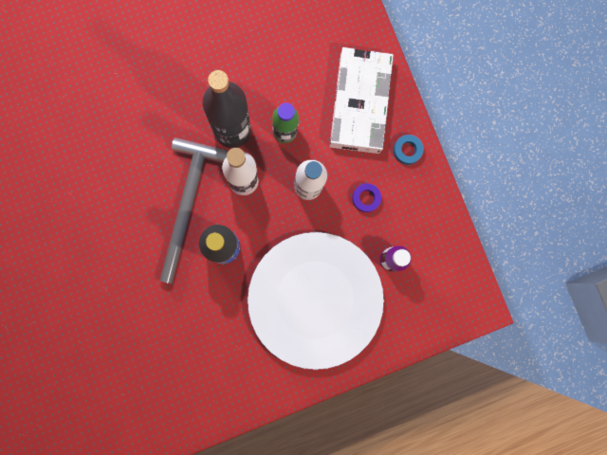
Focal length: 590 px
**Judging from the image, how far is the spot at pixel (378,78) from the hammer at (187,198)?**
0.451 meters

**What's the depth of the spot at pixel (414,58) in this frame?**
2.175 meters

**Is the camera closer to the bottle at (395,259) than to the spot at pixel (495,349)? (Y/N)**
Y

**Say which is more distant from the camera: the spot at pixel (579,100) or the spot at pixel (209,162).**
The spot at pixel (579,100)

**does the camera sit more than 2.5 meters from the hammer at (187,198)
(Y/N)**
N

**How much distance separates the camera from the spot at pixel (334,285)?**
1.171 meters

